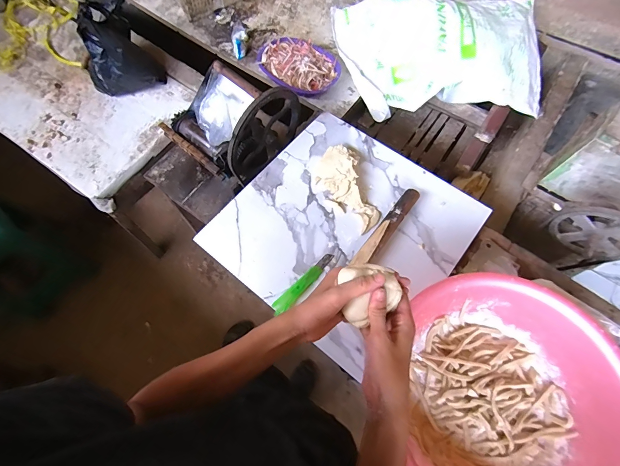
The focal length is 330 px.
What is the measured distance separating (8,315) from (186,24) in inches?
60.22

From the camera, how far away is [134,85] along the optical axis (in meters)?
1.194

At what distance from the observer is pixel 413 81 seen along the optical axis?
3.649 ft

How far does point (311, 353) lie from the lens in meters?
1.393

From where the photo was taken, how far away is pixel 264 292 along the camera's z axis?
699 millimetres

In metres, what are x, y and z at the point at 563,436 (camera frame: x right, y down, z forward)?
(0.449, 0.360, 0.598)

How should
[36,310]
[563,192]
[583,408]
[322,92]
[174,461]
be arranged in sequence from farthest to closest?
[36,310] → [322,92] → [563,192] → [583,408] → [174,461]

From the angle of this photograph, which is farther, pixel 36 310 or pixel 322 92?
pixel 36 310

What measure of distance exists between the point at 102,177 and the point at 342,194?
33.12 inches

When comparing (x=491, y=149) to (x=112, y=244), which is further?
(x=112, y=244)

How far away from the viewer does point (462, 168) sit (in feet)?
4.040

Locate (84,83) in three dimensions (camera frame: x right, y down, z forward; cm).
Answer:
(-90.9, -60.1, 128.1)

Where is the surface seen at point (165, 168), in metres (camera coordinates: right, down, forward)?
(-0.491, -0.218, 1.089)

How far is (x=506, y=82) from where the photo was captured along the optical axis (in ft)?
3.549

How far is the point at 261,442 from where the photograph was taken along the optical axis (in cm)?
38.5

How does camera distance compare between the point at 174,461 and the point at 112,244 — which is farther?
the point at 112,244

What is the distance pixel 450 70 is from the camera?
1074 millimetres

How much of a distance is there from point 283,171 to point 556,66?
1.326 meters

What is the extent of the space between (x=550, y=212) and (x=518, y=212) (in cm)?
8.1

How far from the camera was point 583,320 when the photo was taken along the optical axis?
578 millimetres

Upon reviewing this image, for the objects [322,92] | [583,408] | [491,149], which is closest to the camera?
[583,408]

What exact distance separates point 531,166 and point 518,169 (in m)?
0.056

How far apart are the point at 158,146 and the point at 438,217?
3.181ft
